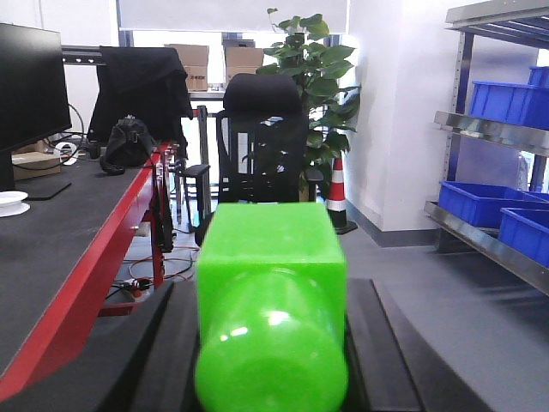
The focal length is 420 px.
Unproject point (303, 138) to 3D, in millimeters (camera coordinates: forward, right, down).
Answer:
(2111, 200, -238)

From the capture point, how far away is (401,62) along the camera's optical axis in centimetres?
234.3

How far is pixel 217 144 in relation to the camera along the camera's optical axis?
6.951 ft

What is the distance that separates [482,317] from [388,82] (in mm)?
1348

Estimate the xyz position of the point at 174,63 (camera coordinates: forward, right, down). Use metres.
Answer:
(1.851, -0.385, -0.536)

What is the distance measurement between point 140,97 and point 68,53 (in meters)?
0.341

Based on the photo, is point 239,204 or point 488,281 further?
point 488,281

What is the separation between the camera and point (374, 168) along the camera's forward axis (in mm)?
2667

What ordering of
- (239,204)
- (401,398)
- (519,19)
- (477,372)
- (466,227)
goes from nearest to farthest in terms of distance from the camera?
1. (401,398)
2. (239,204)
3. (477,372)
4. (519,19)
5. (466,227)

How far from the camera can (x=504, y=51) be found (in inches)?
91.86

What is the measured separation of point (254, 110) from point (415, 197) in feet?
3.775

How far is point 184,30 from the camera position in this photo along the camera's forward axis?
2.991 meters

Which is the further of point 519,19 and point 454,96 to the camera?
point 454,96

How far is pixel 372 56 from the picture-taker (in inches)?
105.28

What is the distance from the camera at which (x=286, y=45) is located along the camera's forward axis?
9.076ft

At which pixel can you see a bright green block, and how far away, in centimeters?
(270, 283), 8.3 centimeters

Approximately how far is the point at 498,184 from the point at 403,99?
0.800 meters

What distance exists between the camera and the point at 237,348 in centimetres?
7.5
